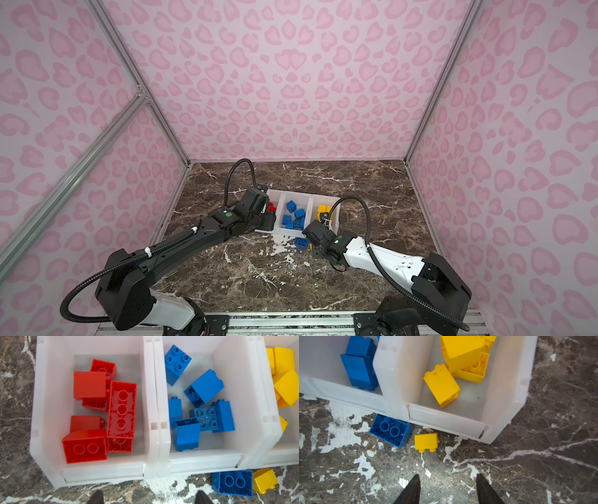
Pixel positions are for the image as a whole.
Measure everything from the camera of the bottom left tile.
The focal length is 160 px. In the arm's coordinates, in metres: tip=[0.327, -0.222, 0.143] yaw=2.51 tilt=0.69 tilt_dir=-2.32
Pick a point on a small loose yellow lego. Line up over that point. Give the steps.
Small loose yellow lego: pixel (264, 480)
Where the gripper would land: (139, 473)
Error right in the picture: about 0.177 m
Error up in the picture: about -0.015 m
Picture right, in the arm's axes = (cos(yaw), sin(yaw)) = (cos(2.51), sin(2.51)) = (-0.807, 0.590)
Picture up, in the arm's axes = (-sin(yaw), cos(yaw)) = (-0.590, -0.807)
Move = error right * picture right + error up * picture up = 0.177 * (-0.807, 0.590) + (-0.015) * (-0.590, -0.807) = (-0.134, 0.117) m
New position = tip + move = (0.327, -0.222) + (-0.134, 0.117) = (0.193, -0.105) m
Length of the move = sqrt((-0.134)^2 + 0.117^2) = 0.178 m
Lined up to begin with (within 0.02 m)? 0.178 >= 0.02, so no
